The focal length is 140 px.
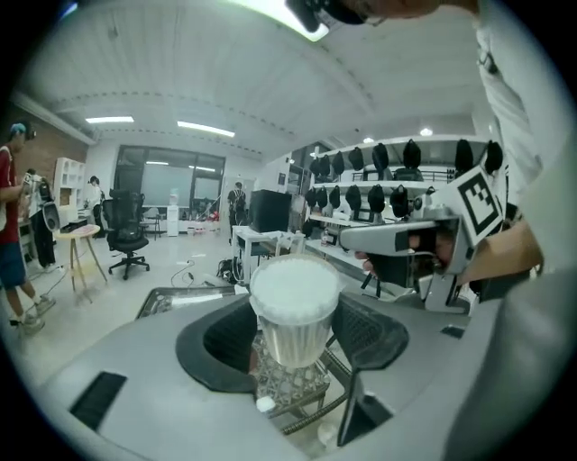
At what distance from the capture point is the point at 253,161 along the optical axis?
4.46 m

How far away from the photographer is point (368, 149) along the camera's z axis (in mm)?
1222

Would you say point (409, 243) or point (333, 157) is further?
point (333, 157)

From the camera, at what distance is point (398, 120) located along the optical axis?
153.3cm

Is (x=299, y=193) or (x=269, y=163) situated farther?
(x=299, y=193)

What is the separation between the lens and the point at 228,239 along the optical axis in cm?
353.6

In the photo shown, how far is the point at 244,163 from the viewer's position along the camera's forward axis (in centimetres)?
429.7

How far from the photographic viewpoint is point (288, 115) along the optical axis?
2239 mm

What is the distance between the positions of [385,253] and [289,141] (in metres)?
3.86

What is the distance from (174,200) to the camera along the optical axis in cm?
310.6

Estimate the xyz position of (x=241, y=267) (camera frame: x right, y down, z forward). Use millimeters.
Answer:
(-681, 524, 1701)

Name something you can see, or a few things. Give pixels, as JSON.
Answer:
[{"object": "cotton swab container", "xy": [291, 335]}]

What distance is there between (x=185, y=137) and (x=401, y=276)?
5301mm

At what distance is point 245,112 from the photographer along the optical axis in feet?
7.10

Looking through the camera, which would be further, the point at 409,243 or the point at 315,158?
the point at 315,158

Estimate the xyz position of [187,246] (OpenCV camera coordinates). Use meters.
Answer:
(-2.410, 0.408, 2.645)

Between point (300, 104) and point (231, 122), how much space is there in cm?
169.6

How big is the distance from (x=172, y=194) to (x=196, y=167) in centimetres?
115.9
